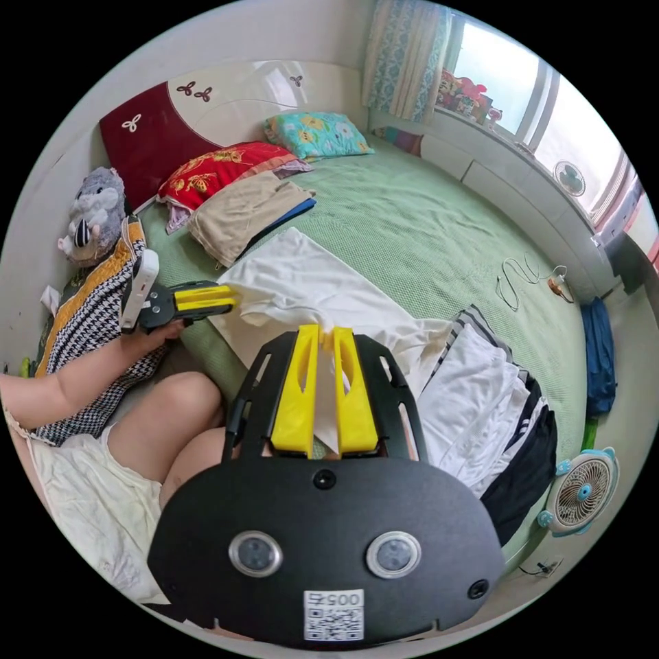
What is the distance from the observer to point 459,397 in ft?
0.868

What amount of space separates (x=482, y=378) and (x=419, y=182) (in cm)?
87.5

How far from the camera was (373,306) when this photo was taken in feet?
1.215

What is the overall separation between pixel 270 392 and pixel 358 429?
38 mm

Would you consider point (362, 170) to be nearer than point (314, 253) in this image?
No

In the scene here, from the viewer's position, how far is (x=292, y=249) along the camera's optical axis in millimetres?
403

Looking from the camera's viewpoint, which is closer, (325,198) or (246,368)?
(246,368)

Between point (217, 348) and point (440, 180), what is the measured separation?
1.233 metres

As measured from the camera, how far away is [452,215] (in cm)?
58.8

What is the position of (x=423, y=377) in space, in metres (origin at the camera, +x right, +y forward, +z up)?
(0.149, 0.286, -0.073)

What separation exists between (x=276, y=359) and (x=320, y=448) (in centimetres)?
24.9

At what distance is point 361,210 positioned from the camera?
0.504 m

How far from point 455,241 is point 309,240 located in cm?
47.6

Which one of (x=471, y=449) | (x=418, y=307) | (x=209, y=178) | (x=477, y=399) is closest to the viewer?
(x=471, y=449)

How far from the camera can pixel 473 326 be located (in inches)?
12.77

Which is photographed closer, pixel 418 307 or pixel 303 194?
pixel 418 307

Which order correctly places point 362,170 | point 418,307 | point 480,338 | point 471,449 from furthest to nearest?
point 362,170 → point 418,307 → point 480,338 → point 471,449

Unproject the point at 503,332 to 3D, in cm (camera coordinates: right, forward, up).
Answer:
(44.4, 37.6, 0.0)

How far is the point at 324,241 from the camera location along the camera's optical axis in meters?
0.431

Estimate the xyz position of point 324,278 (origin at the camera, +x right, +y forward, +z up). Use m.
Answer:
(-0.015, 0.389, 0.113)

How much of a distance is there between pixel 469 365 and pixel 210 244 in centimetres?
58.7

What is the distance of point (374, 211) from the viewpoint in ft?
1.664

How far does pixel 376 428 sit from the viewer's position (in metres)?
0.064
